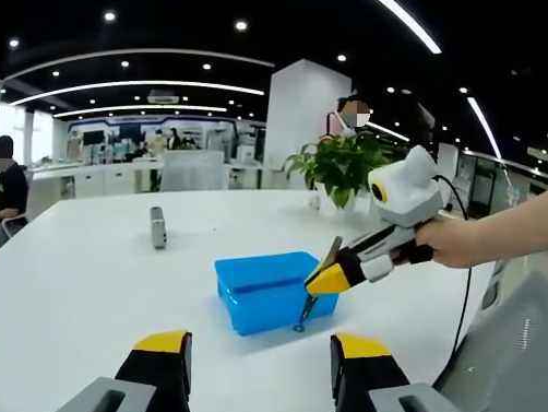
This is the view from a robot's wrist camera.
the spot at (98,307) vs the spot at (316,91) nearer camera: The spot at (98,307)
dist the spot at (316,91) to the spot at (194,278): 3.54m
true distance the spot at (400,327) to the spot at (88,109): 6.46m
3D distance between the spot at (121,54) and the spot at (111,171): 2.50m
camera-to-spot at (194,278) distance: 0.38m
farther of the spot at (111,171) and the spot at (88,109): The spot at (88,109)
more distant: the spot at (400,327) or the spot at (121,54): The spot at (121,54)
